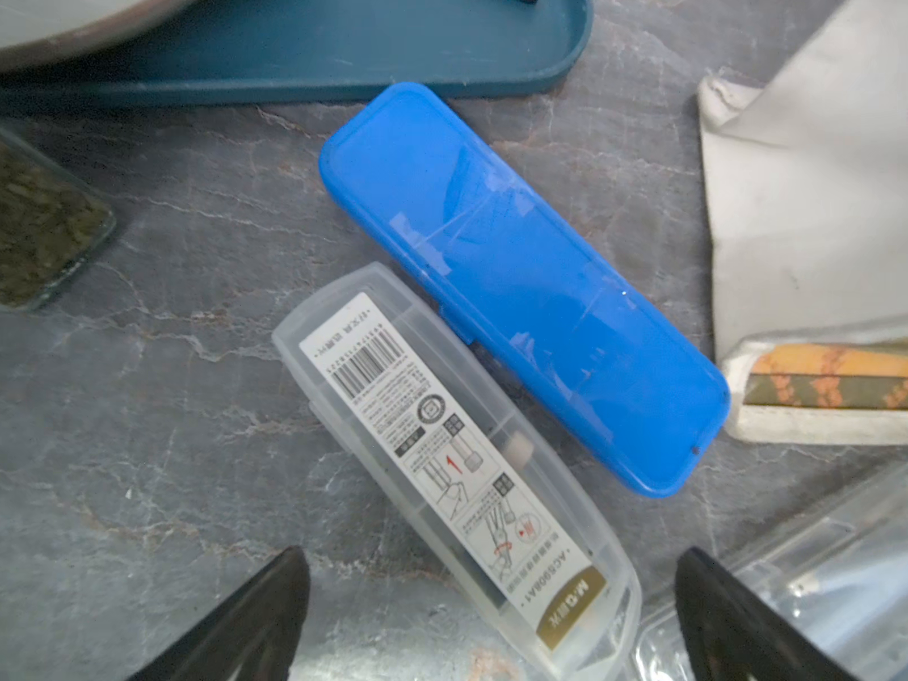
The horizontal and vertical correction to target the blue case at (518, 289) is 0.008 m right and 0.046 m up.
The fingertips would come level with the blue case at (518, 289) after a forward move of 0.059 m.
